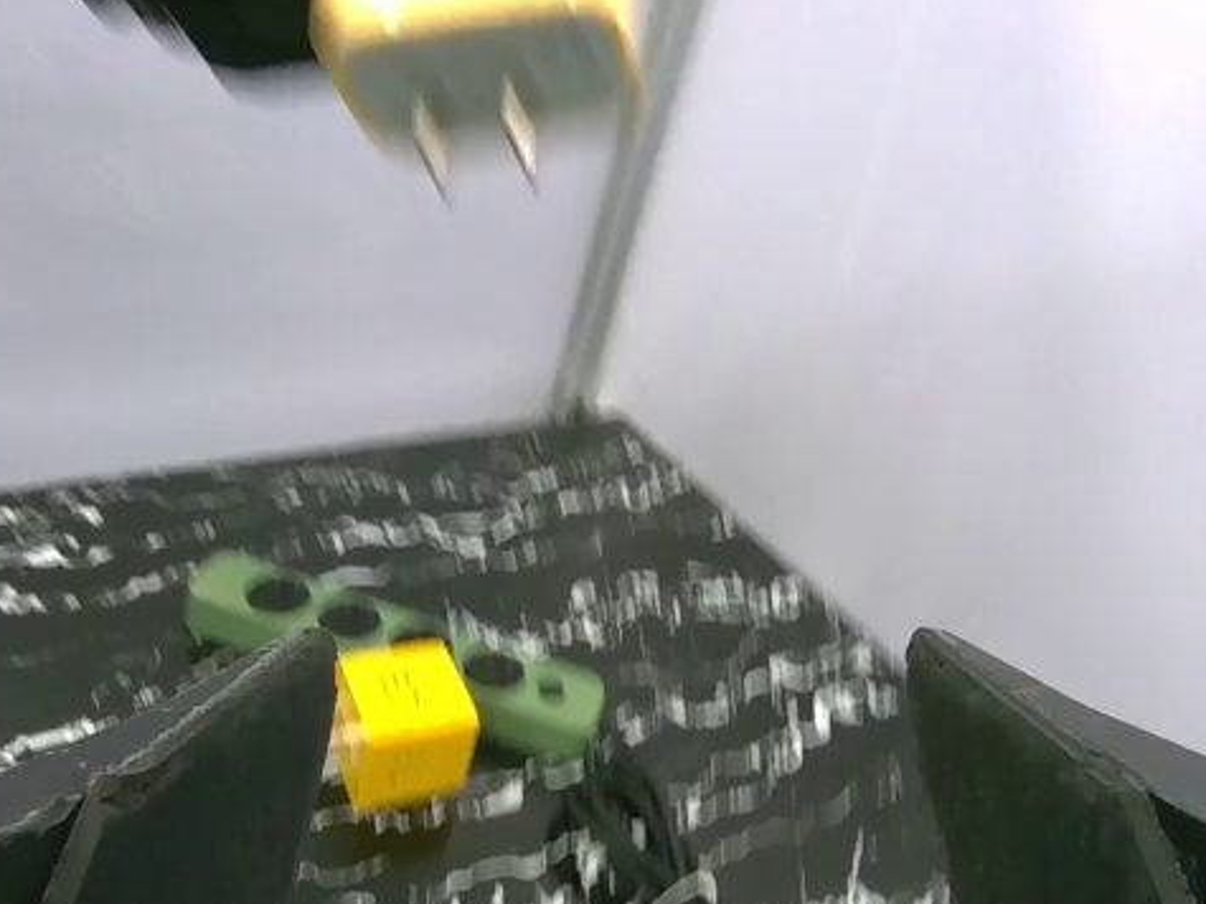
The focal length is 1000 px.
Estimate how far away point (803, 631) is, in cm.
74.4
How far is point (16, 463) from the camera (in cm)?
69.3
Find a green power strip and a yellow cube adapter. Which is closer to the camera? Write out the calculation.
Green power strip: pixel (542, 707), depth ≈ 56.9 cm
Yellow cube adapter: pixel (460, 19), depth ≈ 12.9 cm
Depths: 12.9 < 56.9
Answer: yellow cube adapter
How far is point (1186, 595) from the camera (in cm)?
57.6
